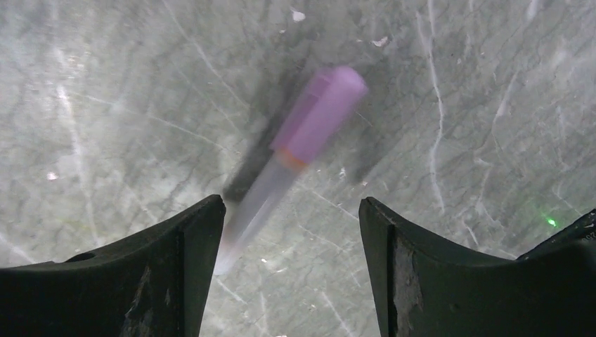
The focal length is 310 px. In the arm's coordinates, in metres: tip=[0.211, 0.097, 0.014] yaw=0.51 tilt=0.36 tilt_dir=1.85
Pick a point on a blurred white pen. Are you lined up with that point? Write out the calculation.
Blurred white pen: pixel (256, 203)
Going straight down, the gripper lands at: (290, 191)
Error right in the picture ≈ -0.019 m
Error up in the picture ≈ -0.007 m
Picture right, in the arm's axes = (cos(yaw), sin(yaw)) = (cos(0.51), sin(0.51)) = (0.873, 0.488)
Picture up, in the arm's axes = (-sin(yaw), cos(yaw)) = (-0.488, 0.873)
Move = error right × picture right + error up × picture up = -0.019 × (0.873, 0.488) + (-0.007) × (-0.488, 0.873) = (-0.013, -0.015) m
Target = tip + move = (0.211, 0.097) + (-0.013, -0.015) = (0.198, 0.082) m
Distance to move = √((-0.013)² + (-0.015)²) = 0.01985 m
Lined up (within 0.02 m)? 0.01985 < 0.02, so yes
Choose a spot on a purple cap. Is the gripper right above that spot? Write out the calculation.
Purple cap: pixel (320, 116)
Going straight down, the gripper lands at: (290, 191)
Error right in the picture ≈ 0.013 m
Error up in the picture ≈ 0.042 m
Picture right, in the arm's axes = (cos(yaw), sin(yaw)) = (cos(0.51), sin(0.51)) = (0.873, 0.488)
Picture up, in the arm's axes = (-sin(yaw), cos(yaw)) = (-0.488, 0.873)
Move = error right × picture right + error up × picture up = 0.013 × (0.873, 0.488) + 0.042 × (-0.488, 0.873) = (-0.009, 0.043) m
Target = tip + move = (0.211, 0.097) + (-0.009, 0.043) = (0.202, 0.140) m
Distance to move = √((-0.009)² + 0.043²) = 0.044 m
Lined up (within 0.02 m)? 0.044 ≥ 0.02, so no
